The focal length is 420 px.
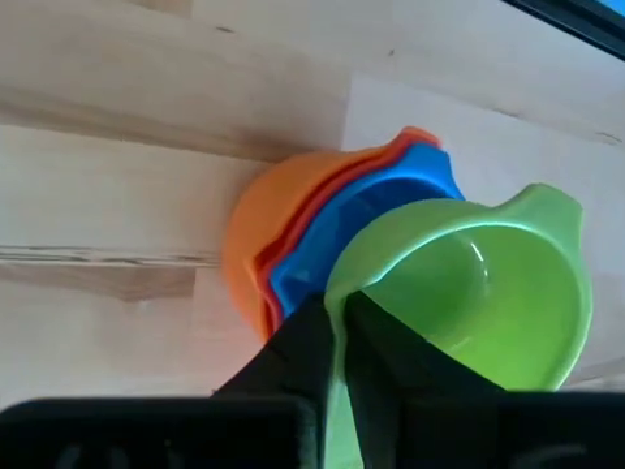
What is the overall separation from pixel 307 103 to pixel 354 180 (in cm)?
6.5

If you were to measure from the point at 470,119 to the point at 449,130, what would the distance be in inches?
0.60

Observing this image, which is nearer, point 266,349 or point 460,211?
point 266,349

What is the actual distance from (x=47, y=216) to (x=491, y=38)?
21.4 cm

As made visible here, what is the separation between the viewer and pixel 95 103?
134 millimetres

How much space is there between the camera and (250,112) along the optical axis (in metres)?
0.160

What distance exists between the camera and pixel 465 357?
13.3 cm

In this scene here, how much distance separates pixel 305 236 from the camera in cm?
11.5

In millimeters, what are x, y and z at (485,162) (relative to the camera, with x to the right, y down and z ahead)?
(93, -39, 230)

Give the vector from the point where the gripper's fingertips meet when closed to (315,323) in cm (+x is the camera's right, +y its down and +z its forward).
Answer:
(-0.6, -0.1, -2.6)

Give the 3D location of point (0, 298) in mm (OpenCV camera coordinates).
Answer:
(-102, 21, 132)

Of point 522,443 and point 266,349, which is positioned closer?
point 522,443

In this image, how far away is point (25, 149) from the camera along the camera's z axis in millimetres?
127

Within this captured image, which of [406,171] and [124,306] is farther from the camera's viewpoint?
[124,306]

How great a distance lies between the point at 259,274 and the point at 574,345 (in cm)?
8.8

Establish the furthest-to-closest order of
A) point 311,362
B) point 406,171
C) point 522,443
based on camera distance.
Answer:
point 406,171 > point 311,362 > point 522,443

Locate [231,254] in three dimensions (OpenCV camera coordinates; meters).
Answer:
(-0.031, 0.008, 0.159)

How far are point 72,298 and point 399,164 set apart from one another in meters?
0.119

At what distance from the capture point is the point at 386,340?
76mm

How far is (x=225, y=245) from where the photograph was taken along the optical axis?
0.164m

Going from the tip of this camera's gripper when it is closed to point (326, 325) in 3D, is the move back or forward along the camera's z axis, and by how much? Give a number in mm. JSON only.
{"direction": "back", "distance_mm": 26}

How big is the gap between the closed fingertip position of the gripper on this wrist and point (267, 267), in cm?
2.2

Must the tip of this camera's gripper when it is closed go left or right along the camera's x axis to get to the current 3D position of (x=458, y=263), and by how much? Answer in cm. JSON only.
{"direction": "right", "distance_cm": 3.9}

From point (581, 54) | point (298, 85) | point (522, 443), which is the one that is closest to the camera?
point (522, 443)

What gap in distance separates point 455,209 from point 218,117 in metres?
0.093

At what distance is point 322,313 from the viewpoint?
8.9 centimetres

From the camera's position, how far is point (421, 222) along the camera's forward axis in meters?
0.104
